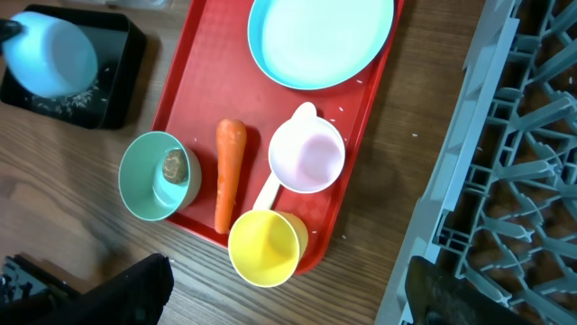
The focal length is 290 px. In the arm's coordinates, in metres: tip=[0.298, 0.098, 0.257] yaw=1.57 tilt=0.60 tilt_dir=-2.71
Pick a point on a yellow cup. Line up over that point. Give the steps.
Yellow cup: pixel (269, 235)
Where the gripper would land: (348, 216)
Error right in the picture ~ -0.095 m
Error up in the picture ~ -0.024 m
Picture right, in the arm's axes = (cos(yaw), sin(yaw)) = (cos(1.57), sin(1.57)) = (0.001, 1.000)
Picture up, in the arm's axes = (-sin(yaw), cos(yaw)) = (-1.000, 0.001)
Move = error right * picture right + error up * picture up = -0.095 * (0.001, 1.000) + (-0.024) * (-1.000, 0.001) = (0.024, -0.095) m
Goal = tip + move = (0.298, 0.098) + (0.024, -0.095) = (0.322, 0.003) m
Length of the move = sqrt(0.024**2 + (-0.095)**2) = 0.098 m
Lined up already (within 0.02 m)? 0.098 >= 0.02, so no
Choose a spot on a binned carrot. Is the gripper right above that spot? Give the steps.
Binned carrot: pixel (231, 129)
Where the gripper would land: (348, 216)
Error right in the picture ~ -0.139 m
Error up in the picture ~ 0.105 m
Picture right, in the arm's axes = (cos(yaw), sin(yaw)) = (cos(1.57), sin(1.57)) = (0.001, 1.000)
Picture up, in the arm's axes = (-sin(yaw), cos(yaw)) = (-1.000, 0.001)
Move = error right * picture right + error up * picture up = -0.139 * (0.001, 1.000) + 0.105 * (-1.000, 0.001) = (-0.105, -0.139) m
Goal = tip + move = (0.298, 0.098) + (-0.105, -0.139) = (0.193, -0.041) m
Length of the move = sqrt((-0.105)**2 + (-0.139)**2) = 0.174 m
Lined up (within 0.02 m)? 0.174 >= 0.02, so no
